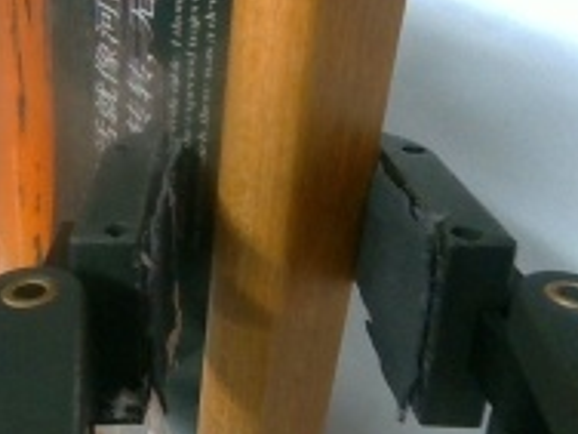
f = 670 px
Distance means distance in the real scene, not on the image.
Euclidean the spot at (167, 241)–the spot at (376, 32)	3.7 centimeters
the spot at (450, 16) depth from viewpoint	21.5 centimeters
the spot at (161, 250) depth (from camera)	8.1 centimeters
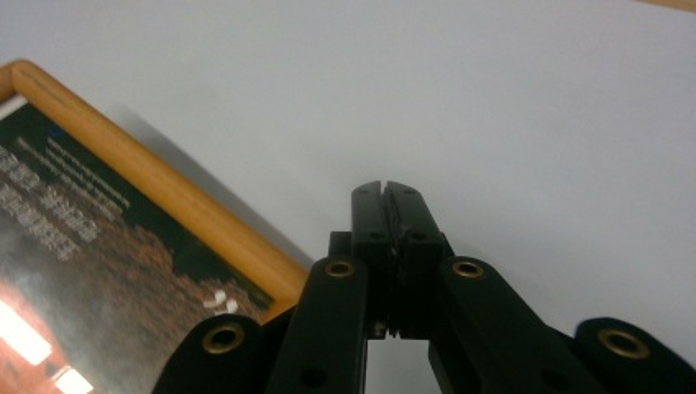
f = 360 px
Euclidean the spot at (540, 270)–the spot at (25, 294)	18.2 centimeters
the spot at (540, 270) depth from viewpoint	13.7 centimeters
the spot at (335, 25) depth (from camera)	24.9 centimeters
